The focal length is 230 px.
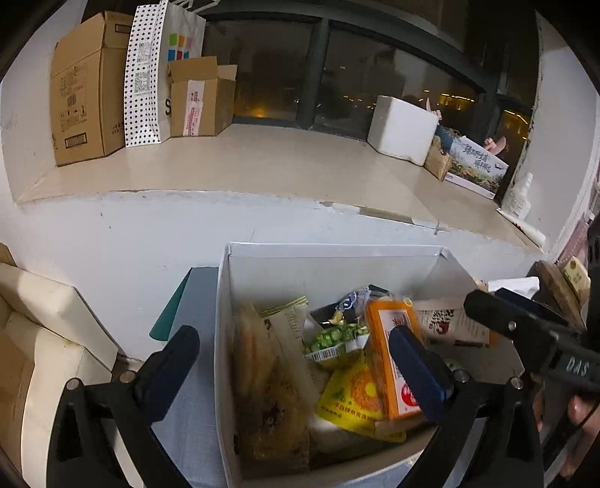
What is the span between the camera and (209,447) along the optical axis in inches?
6.32

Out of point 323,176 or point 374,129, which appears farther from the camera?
point 374,129

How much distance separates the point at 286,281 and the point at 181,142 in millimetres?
427

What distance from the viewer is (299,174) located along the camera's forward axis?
1.141 ft

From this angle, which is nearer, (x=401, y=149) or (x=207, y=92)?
(x=207, y=92)

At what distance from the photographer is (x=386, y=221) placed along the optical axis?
301 mm

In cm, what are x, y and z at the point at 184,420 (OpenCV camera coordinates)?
(-11.5, 16.6, 17.6)

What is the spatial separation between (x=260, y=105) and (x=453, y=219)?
2.216ft

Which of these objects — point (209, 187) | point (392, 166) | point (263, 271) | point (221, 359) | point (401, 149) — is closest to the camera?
point (221, 359)

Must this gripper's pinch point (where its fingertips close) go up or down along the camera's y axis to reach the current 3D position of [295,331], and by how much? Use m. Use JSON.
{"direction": "down", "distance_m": 0.036}

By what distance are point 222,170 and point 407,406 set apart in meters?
0.38

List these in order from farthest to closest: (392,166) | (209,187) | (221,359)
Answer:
(392,166) > (209,187) > (221,359)

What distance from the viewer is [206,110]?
44.3 cm

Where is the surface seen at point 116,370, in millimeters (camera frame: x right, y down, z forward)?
(-718, 441, 635)

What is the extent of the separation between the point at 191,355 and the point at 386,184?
414 mm

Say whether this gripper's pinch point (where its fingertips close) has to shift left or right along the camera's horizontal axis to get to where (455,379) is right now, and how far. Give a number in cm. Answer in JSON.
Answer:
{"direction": "right", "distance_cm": 6.0}

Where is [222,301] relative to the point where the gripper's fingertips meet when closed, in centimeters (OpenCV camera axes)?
(-5.8, -0.2, 4.5)

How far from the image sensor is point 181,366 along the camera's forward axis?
8.4 cm

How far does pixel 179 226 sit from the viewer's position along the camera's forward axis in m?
0.29

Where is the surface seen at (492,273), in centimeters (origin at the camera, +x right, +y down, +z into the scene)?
(45.5, 3.1, 38.9)

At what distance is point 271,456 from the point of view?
132mm

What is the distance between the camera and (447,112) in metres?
0.62

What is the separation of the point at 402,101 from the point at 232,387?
0.71m

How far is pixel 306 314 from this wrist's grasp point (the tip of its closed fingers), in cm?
12.7

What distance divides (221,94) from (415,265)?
22.49 inches

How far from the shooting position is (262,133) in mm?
567

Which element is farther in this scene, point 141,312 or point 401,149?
point 401,149
